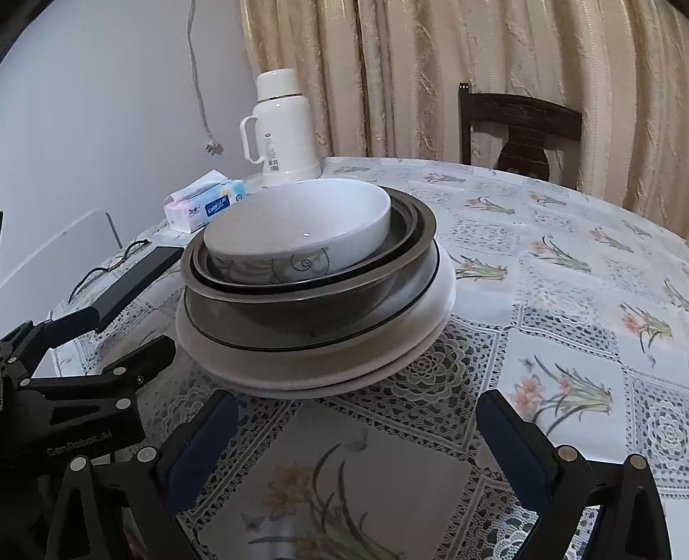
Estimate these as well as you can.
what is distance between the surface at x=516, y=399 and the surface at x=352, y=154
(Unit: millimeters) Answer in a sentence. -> The distance of the surface at x=516, y=399 from the surface at x=352, y=154 is about 950 millimeters.
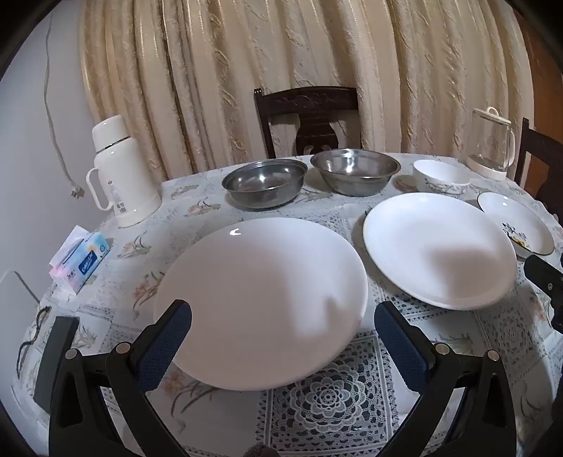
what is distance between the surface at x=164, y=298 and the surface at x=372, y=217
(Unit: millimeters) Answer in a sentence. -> The distance of the surface at x=164, y=298 from the surface at x=372, y=217 is about 255 millimeters.
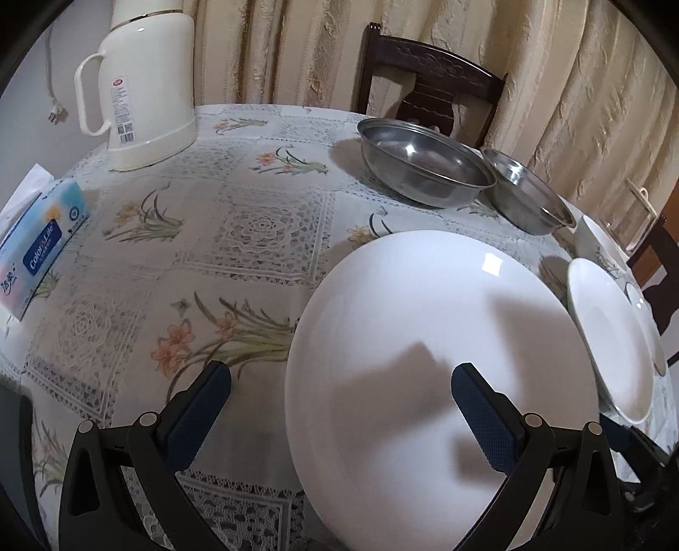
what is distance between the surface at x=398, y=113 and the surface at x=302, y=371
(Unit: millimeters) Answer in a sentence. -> The distance of the surface at x=398, y=113 from the surface at x=302, y=371 is about 712 millimeters.
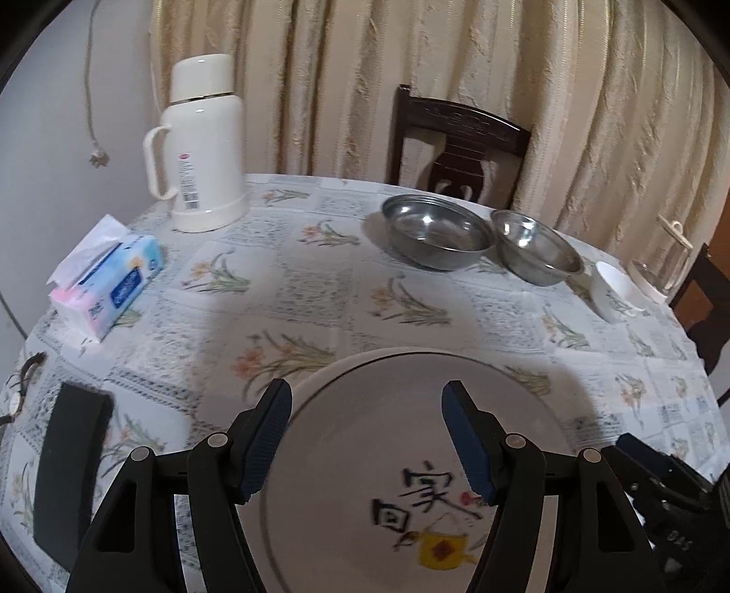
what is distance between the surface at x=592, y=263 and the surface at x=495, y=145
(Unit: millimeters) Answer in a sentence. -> The distance of the surface at x=592, y=263 from the surface at x=495, y=145 is about 410 millimeters.
